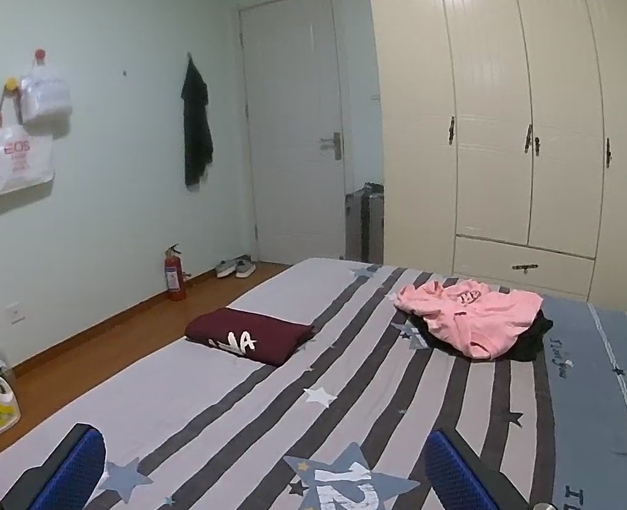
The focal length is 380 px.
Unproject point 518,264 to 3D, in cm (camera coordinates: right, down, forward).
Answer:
(104.4, 1.2, 173.0)

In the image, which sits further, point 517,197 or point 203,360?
point 517,197

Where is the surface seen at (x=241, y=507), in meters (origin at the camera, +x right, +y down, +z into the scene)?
(-0.094, 0.354, 0.445)

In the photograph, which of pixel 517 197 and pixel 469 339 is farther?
pixel 517 197

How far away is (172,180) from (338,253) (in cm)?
134.3

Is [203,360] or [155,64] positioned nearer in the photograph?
[203,360]

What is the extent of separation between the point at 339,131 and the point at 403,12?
1179 mm

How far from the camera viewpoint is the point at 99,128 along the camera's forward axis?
1.96 m

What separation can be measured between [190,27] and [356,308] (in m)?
2.52

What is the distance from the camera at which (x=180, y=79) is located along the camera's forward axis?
7.960ft

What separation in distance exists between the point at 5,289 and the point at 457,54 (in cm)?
257.2

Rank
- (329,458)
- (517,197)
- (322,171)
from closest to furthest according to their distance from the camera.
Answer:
(329,458) → (517,197) → (322,171)

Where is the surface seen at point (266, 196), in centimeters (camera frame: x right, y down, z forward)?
(-37.7, -48.6, 308.9)

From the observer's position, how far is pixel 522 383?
28.11 inches

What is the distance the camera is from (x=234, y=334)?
921mm

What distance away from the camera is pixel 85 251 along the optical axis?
1.98m

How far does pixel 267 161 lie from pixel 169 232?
0.99m

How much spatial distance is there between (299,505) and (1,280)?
1.96 metres

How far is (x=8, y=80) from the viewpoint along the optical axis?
139.1cm

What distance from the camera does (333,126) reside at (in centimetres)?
268.2

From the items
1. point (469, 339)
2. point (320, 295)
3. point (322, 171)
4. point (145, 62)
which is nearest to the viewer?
point (469, 339)

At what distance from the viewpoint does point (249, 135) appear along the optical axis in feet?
9.87

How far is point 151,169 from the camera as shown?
7.652 ft
